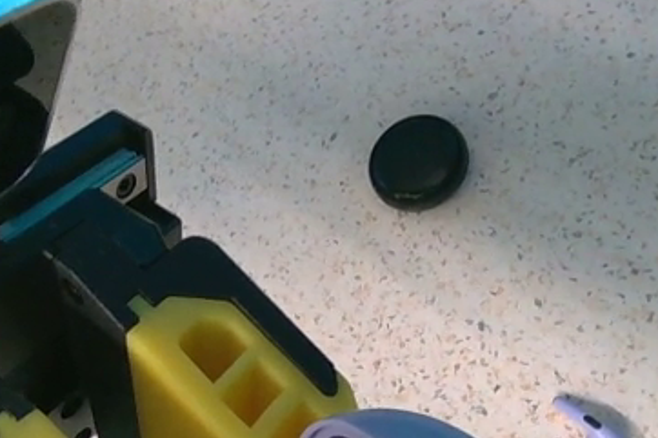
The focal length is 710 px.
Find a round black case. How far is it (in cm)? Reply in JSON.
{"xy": [418, 162], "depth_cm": 34.2}
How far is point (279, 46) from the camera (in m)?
0.429
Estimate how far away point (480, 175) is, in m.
0.345
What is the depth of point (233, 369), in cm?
12.4
